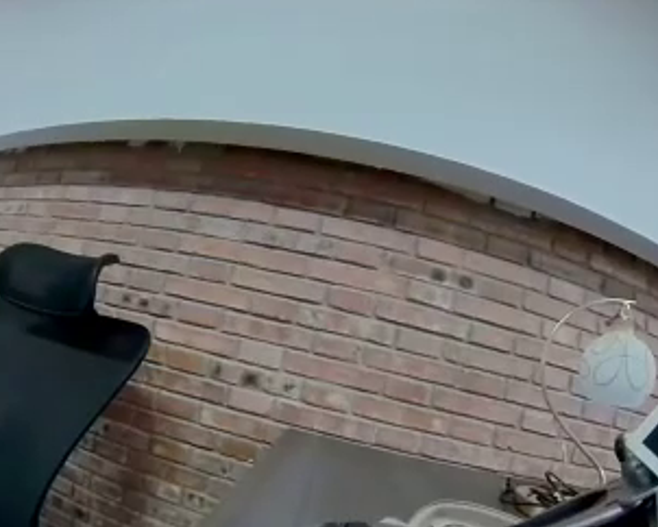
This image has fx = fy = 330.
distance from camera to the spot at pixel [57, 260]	623 mm
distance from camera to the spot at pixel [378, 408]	721 mm
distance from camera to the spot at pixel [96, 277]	589 mm
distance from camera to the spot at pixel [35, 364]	552 mm
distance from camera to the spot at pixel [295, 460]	482 mm
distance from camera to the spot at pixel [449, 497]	427 mm
